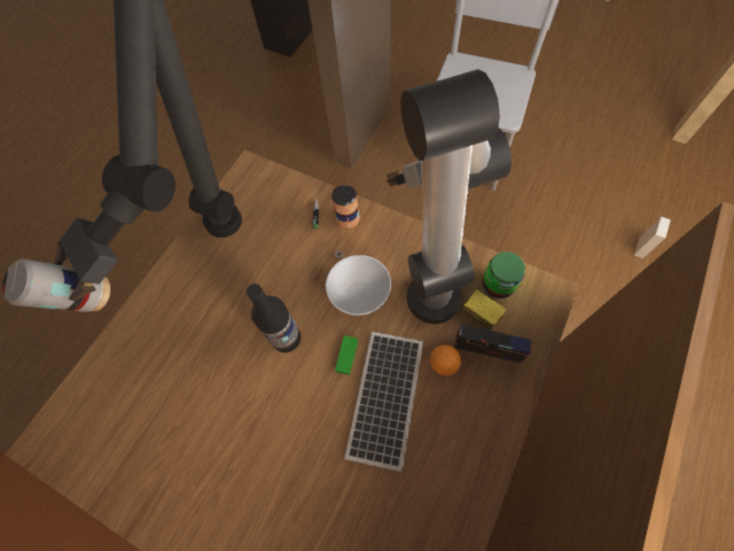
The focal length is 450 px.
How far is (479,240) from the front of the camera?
2.294 m

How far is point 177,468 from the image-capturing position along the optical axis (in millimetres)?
1012

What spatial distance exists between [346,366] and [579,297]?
1506mm

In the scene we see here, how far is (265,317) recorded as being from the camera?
926 mm

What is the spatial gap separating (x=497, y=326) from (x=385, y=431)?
14.83 inches

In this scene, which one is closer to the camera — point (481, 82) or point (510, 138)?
point (481, 82)

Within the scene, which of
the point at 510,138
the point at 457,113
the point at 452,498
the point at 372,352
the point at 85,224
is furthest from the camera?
the point at 510,138

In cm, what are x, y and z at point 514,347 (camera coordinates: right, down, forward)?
(33.1, 16.1, 100.7)

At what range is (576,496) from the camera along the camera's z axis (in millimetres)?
829

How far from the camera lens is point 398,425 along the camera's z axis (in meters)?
1.014

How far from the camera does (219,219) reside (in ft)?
3.882

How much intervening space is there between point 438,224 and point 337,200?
0.409 m

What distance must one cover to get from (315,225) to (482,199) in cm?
140.3

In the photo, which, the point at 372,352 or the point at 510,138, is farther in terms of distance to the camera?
the point at 510,138

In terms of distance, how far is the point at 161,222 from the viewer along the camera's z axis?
2.435 meters

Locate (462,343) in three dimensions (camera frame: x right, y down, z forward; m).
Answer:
(0.226, 0.161, 1.059)

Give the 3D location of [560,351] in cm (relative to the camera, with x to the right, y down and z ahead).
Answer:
(62.3, 24.6, 144.4)

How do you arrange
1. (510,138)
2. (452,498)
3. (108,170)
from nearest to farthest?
(108,170) → (452,498) → (510,138)

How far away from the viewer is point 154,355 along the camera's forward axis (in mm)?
1130

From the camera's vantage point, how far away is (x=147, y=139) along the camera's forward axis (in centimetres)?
77.2

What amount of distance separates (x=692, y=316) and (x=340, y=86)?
171.9 cm

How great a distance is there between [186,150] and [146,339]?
1.605 ft
